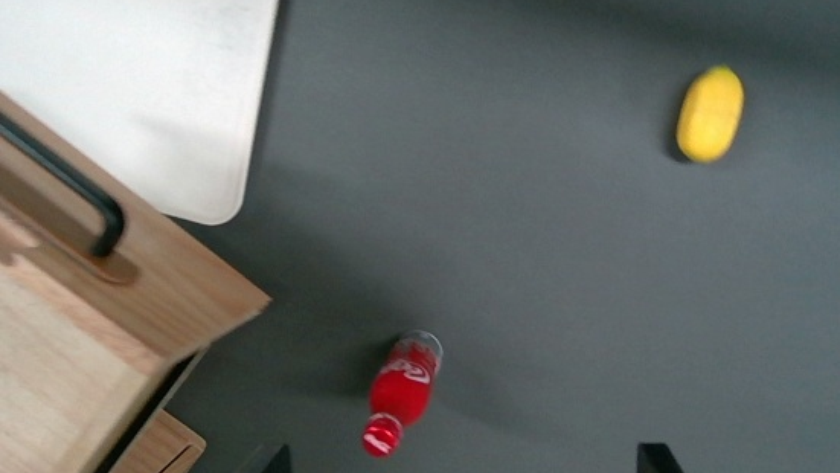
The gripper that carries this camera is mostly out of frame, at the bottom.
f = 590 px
The hand-frame displacement from the fingertips to the handle at [110, 211] is 215 millimetres left, 54 millimetres up and 191 millimetres forward.
